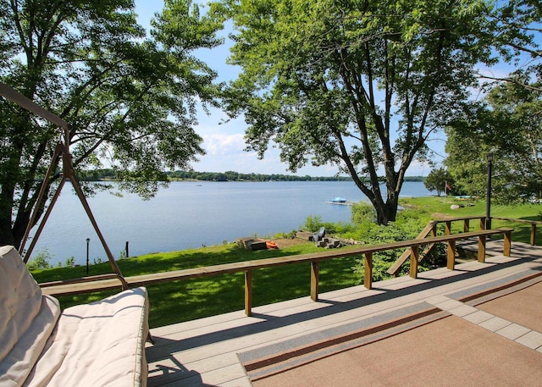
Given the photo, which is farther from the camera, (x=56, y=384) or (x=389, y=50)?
(x=389, y=50)

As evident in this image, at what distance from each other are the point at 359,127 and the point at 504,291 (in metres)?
7.08

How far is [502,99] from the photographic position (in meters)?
14.2

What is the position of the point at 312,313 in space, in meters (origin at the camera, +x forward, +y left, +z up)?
(3.32, -0.47, -1.36)

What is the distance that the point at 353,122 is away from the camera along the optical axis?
1009 centimetres

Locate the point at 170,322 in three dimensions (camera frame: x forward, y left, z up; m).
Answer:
(4.51, 1.55, -1.98)

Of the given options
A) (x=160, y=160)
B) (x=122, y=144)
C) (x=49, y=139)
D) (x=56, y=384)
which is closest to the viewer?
(x=56, y=384)

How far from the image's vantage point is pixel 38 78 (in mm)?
6195

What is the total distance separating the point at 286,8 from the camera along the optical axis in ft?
30.2

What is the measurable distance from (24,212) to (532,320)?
10.0 metres

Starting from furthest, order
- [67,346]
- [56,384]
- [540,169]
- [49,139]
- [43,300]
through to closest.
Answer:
1. [540,169]
2. [49,139]
3. [43,300]
4. [67,346]
5. [56,384]

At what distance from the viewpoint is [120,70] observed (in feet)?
26.9

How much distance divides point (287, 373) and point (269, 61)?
950 centimetres

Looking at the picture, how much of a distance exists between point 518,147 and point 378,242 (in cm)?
659

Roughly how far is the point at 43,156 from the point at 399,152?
418 inches

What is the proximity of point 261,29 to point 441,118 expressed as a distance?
22.5 ft

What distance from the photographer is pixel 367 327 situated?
9.74 ft

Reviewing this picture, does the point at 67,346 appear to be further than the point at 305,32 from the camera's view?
No

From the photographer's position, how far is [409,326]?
308cm

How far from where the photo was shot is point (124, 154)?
29.9 ft

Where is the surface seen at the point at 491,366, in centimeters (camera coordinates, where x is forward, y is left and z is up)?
(245, -184, -144)

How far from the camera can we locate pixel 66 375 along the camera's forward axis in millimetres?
1539
